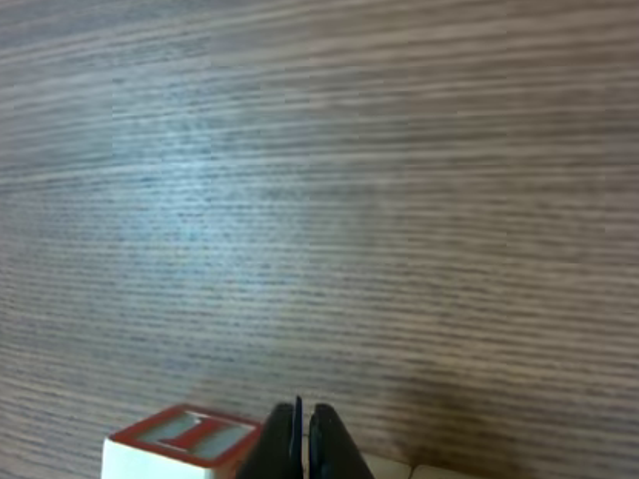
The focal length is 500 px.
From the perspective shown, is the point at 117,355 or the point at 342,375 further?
the point at 117,355

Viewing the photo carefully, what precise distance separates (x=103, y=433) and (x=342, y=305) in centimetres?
8.5

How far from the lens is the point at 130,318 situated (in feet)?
0.477

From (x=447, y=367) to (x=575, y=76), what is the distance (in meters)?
0.070

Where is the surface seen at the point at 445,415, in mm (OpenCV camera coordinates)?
(29, 40, 115)

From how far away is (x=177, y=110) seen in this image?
14.3 centimetres

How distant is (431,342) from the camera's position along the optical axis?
0.384 feet

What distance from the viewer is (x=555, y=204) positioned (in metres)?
0.110

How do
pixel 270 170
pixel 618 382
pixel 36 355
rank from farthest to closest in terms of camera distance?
pixel 36 355 → pixel 270 170 → pixel 618 382

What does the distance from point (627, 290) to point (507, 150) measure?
0.126 feet

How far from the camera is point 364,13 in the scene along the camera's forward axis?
0.126 m

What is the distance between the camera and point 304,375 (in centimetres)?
12.7

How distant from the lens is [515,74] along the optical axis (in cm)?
11.4

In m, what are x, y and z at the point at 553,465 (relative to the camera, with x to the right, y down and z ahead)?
(0.050, 0.049, 0.108)

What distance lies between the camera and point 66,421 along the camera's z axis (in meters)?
0.152

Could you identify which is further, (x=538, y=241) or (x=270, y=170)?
(x=270, y=170)

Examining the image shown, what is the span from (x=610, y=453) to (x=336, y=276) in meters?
0.070

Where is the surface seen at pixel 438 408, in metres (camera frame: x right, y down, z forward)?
(0.027, 0.039, 0.116)

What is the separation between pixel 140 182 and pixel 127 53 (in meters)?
0.040

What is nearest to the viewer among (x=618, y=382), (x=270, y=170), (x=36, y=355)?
(x=618, y=382)

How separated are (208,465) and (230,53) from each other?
10.5 centimetres

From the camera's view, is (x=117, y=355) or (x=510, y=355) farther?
(x=117, y=355)

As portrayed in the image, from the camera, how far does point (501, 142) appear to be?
0.374 feet
